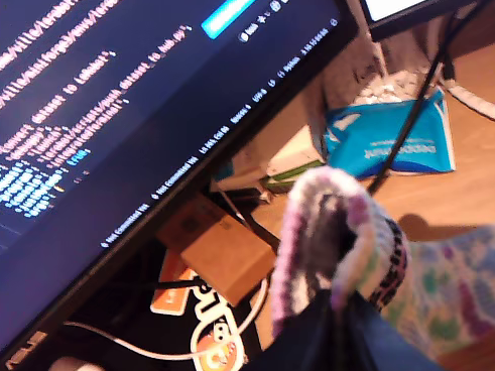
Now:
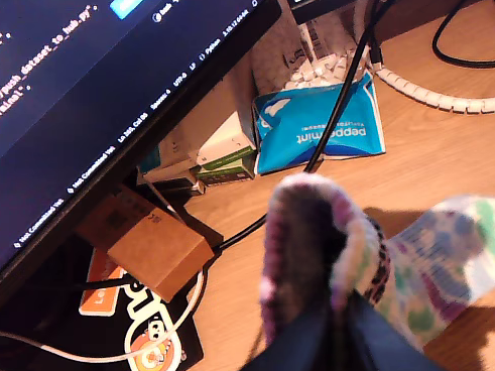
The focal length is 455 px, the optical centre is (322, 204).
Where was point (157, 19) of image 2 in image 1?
[244, 39]
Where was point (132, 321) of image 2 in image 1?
[199, 321]
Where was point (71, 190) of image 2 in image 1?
[155, 196]
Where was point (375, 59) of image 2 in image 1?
[448, 76]
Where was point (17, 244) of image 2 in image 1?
[104, 244]
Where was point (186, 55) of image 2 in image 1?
[266, 72]
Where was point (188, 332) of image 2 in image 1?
[250, 336]
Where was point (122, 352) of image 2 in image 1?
[188, 351]
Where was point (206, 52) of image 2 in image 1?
[285, 70]
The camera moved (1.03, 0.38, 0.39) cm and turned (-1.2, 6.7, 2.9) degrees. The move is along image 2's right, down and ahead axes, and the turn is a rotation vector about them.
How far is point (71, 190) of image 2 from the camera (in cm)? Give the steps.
Match in image 1: (155, 196)
Lens distortion: small
With the camera's turn undone = (155, 196) rotated by (1.2, -6.7, -2.9) degrees = (91, 196)
Parallax in x = 91 − 71 = 20 px
Pixels from centre = 91 − 322 = -231 px
Depth = (focal length × move right − pixels from centre × move ahead) ÷ parallax = (455 × 1.03 − (-231) × 0.39) ÷ 20 = (468.65 − (-90.09)) ÷ 20 = 558.74 ÷ 20 = 27.9 cm
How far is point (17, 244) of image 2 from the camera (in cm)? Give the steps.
Match in image 1: (104, 244)
Lens distortion: small
With the camera's turn undone = (104, 244) rotated by (1.2, -6.7, -2.9) degrees = (37, 250)
Parallax in x = 37 − 17 = 20 px
Pixels from centre = 37 − 322 = -285 px
Depth = (focal length × move right − pixels from centre × move ahead) ÷ parallax = (455 × 1.03 − (-285) × 0.39) ÷ 20 = (468.65 − (-111.15)) ÷ 20 = 579.8 ÷ 20 = 29.0 cm
